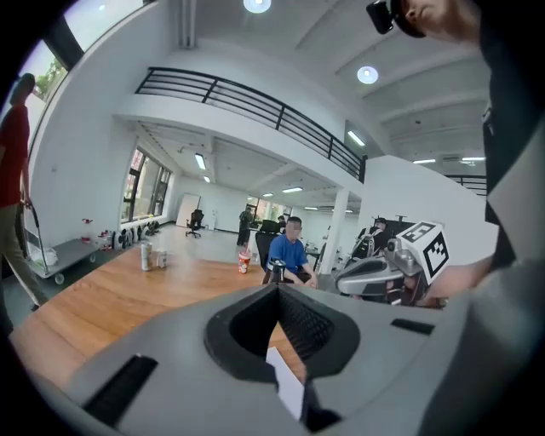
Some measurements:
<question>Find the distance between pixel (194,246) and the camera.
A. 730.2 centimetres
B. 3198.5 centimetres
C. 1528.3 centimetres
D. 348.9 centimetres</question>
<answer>D.</answer>
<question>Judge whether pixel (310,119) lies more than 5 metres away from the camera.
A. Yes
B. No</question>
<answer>B.</answer>
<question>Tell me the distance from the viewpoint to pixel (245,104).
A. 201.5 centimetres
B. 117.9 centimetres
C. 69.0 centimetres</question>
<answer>A.</answer>
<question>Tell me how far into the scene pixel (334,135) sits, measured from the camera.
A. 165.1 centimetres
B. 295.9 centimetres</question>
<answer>B.</answer>
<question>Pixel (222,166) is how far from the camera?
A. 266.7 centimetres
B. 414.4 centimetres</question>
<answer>B.</answer>
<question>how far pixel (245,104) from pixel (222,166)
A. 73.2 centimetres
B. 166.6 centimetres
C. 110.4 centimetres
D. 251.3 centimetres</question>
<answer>D.</answer>
